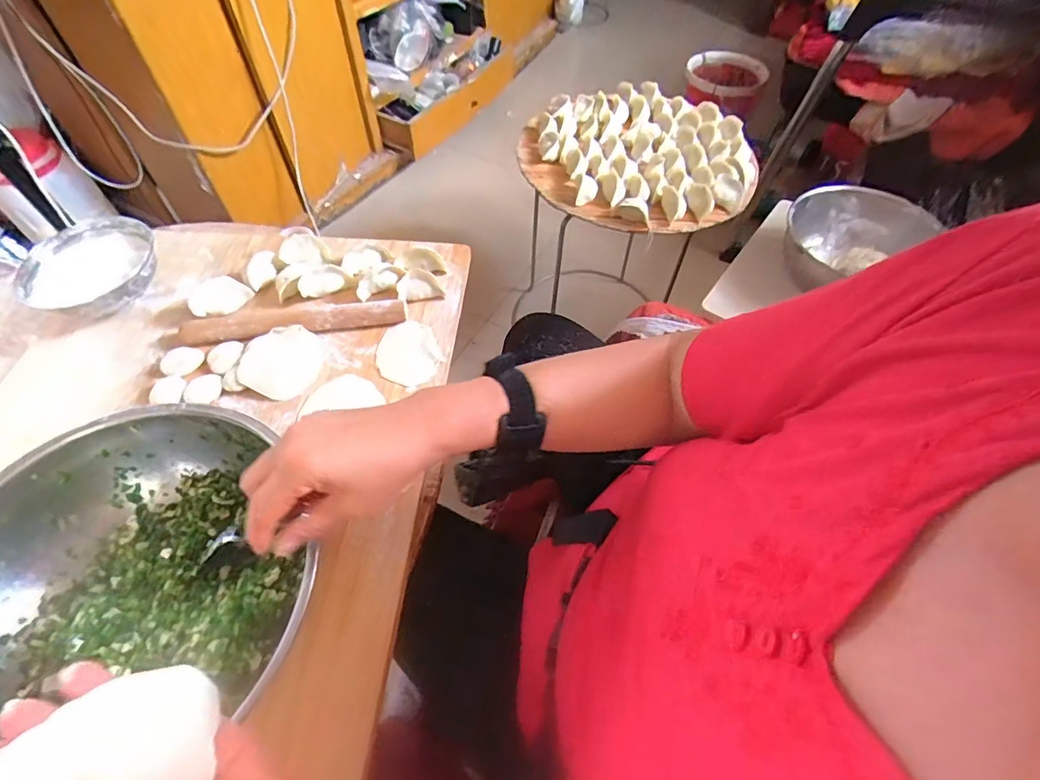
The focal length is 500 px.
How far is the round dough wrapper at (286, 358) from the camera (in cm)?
54.7
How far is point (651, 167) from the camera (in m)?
0.849
